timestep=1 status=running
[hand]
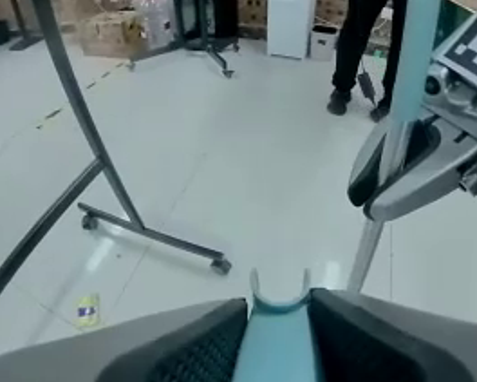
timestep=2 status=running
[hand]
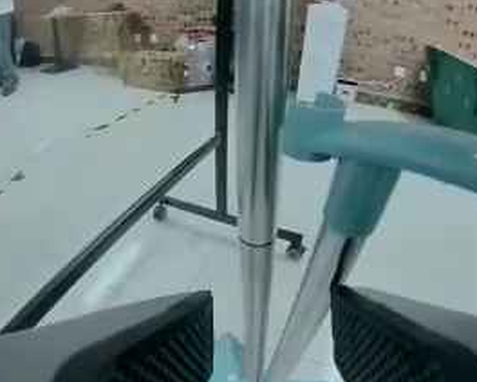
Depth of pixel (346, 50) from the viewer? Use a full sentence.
The distance from the camera to pixel (346, 50) comes out to 2208 mm.

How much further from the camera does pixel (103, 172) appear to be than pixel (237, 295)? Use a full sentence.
Seen from the camera, pixel (103, 172) lies further off than pixel (237, 295) by about 495 mm.

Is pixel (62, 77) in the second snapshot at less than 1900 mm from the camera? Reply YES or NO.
NO

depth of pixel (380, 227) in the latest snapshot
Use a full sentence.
As far as I can tell, pixel (380, 227) in the latest snapshot is 1019 mm from the camera.

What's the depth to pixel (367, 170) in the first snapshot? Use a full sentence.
As far as I can tell, pixel (367, 170) in the first snapshot is 216 mm from the camera.

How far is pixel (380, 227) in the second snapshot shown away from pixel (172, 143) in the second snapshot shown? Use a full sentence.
Pixel (380, 227) in the second snapshot shown and pixel (172, 143) in the second snapshot shown sit about 1169 mm from each other.

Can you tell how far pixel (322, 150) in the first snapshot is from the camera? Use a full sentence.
Measured from the camera, pixel (322, 150) in the first snapshot is 1200 mm away.

